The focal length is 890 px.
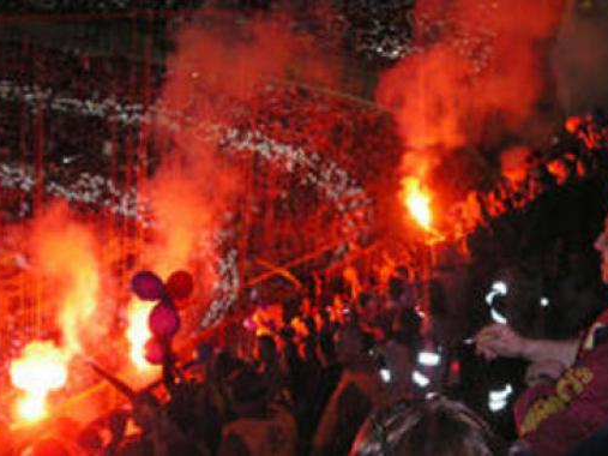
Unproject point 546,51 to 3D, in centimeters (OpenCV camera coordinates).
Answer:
(200, -146, 731)

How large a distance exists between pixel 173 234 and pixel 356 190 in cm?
199

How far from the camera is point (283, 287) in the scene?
147 inches

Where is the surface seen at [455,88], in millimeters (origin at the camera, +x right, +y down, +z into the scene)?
(1288, -1191, 7541)

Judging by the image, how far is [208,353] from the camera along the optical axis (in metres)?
2.93

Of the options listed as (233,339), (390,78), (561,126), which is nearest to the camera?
(233,339)

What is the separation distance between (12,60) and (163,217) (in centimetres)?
678

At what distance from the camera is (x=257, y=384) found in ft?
8.22

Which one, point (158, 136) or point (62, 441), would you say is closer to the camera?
point (62, 441)

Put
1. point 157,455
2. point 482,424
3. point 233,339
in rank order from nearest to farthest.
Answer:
point 482,424, point 157,455, point 233,339

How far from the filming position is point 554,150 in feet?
18.0

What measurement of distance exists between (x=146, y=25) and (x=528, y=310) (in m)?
11.3

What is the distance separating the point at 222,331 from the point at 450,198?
10.7 feet

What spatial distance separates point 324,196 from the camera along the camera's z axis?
921 centimetres

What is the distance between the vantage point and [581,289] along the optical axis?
9.74 ft

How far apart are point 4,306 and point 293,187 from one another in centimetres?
337

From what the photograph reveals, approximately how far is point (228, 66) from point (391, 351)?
7453 mm

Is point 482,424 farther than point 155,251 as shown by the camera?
No

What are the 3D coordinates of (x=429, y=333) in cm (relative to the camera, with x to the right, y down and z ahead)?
(40, 34, 284)

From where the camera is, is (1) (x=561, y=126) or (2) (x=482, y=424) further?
(1) (x=561, y=126)

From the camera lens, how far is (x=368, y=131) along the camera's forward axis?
10221 millimetres

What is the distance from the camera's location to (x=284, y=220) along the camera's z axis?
893 cm

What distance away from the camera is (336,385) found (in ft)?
9.21
